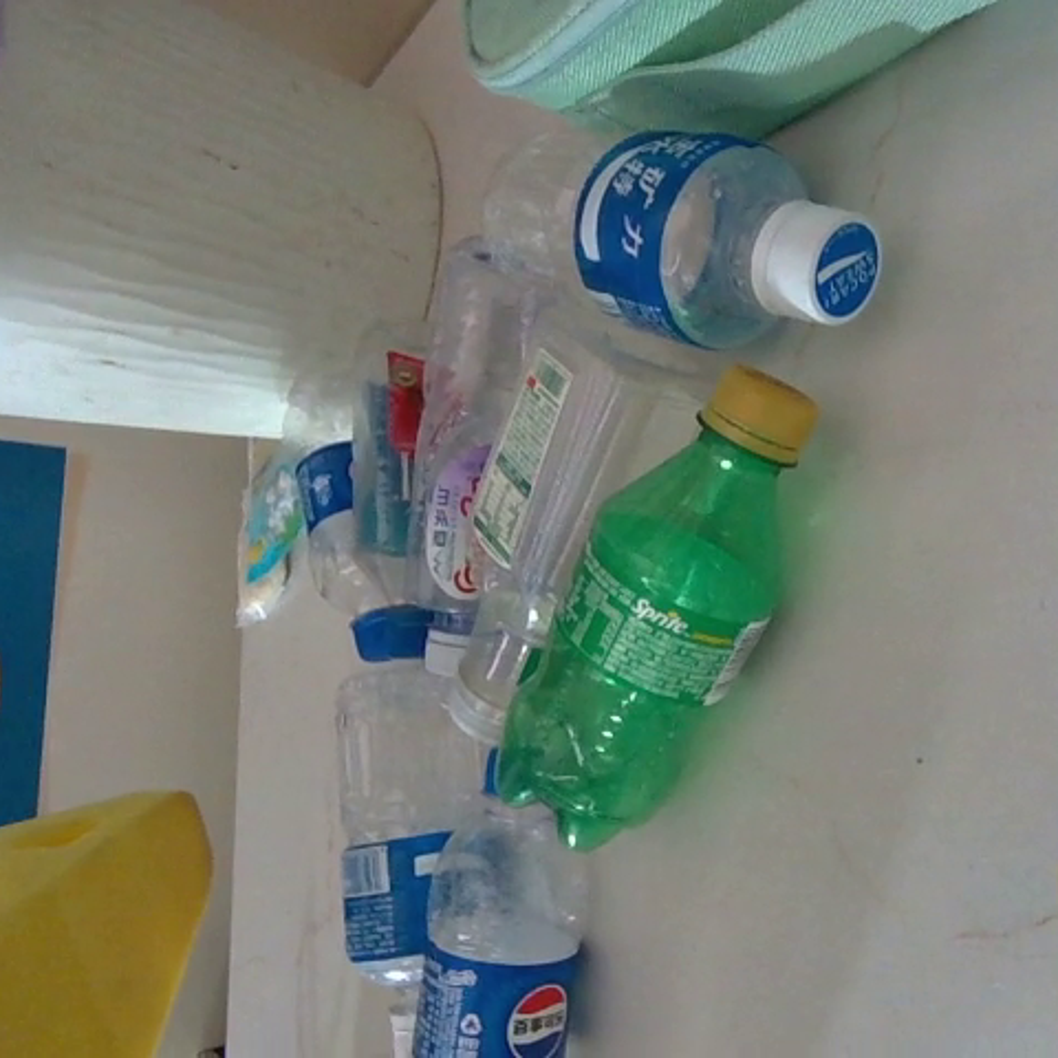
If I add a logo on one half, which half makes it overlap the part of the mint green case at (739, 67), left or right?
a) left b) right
b

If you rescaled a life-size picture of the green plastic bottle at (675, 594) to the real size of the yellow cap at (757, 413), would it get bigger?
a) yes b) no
b

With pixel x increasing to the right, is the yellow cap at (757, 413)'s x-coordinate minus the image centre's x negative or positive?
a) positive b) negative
a

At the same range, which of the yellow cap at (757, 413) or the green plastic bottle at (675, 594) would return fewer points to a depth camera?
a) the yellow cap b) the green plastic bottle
a

